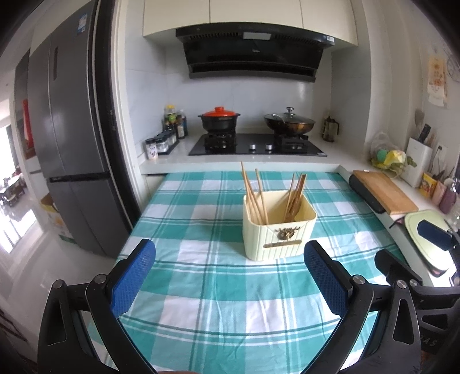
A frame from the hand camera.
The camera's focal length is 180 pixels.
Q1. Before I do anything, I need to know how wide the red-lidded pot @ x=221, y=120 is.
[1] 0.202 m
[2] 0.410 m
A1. 1

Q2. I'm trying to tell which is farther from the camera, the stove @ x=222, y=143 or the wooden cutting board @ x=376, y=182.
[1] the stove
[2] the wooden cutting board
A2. 1

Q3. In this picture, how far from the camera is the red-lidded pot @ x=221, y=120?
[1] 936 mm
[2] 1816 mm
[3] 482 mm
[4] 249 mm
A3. 1

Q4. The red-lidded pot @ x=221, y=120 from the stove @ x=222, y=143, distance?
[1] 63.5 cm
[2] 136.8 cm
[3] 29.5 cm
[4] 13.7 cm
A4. 4

